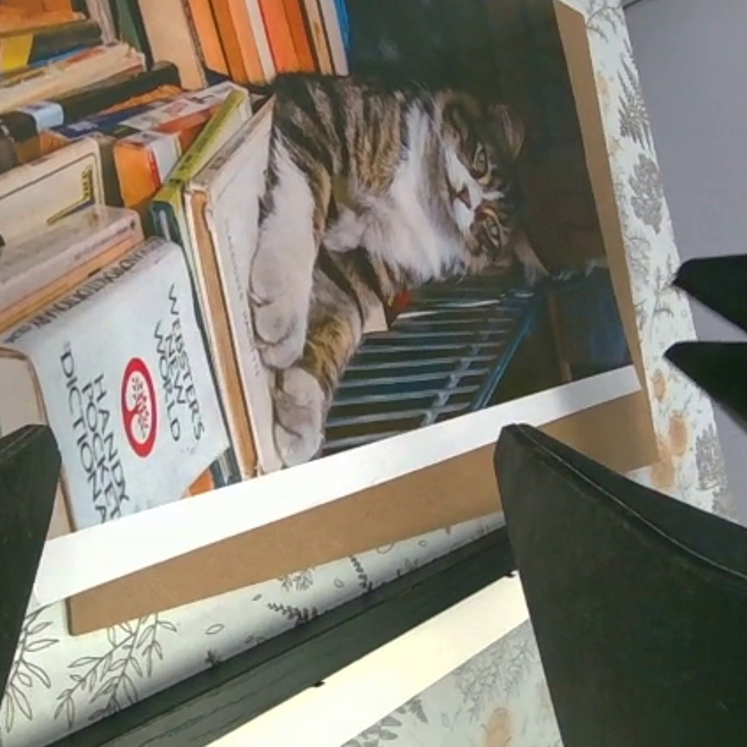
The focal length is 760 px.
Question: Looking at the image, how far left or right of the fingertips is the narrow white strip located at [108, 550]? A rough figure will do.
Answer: Maybe 5 centimetres to the left.

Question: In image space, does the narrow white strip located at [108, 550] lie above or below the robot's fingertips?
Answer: In the 2D image, the narrow white strip located at [108, 550] is below the robot's fingertips.

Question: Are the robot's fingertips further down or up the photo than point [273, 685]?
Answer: The robot's fingertips are further up in the photo.

